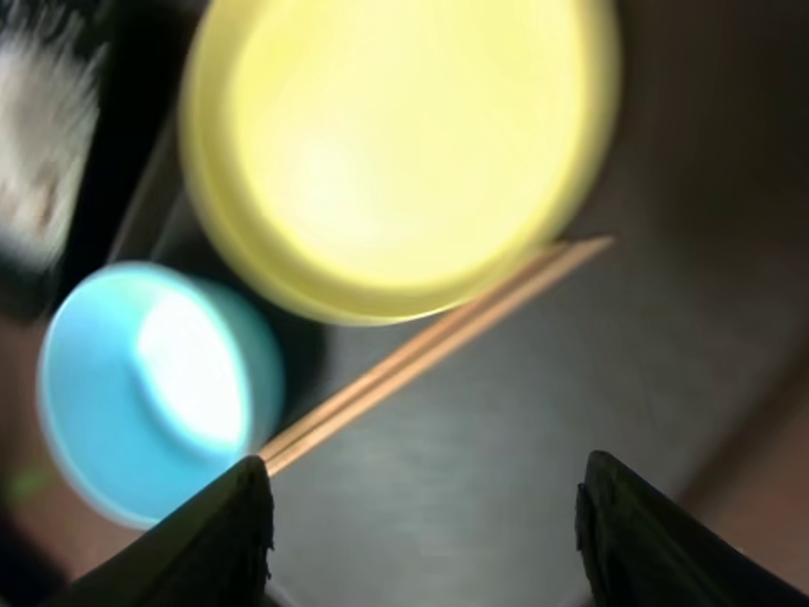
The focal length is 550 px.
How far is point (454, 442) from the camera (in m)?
0.249
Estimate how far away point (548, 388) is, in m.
0.233
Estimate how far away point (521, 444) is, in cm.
23.9
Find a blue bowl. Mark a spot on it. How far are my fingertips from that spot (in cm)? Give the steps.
Where the fingertips would meet: at (415, 502), depth ≈ 9.5 cm
Blue bowl: at (160, 371), depth ≈ 29.8 cm
Forward = object depth - fingertip depth = 29.8 - 9.5 = 20.3 cm
Right of the fingertips ≈ -14.0 cm
Down from the fingertips ≈ 0.4 cm
Total distance = √(forward² + right² + down²) = √(20.3² + (-14.0)² + 0.4²) = 24.7 cm
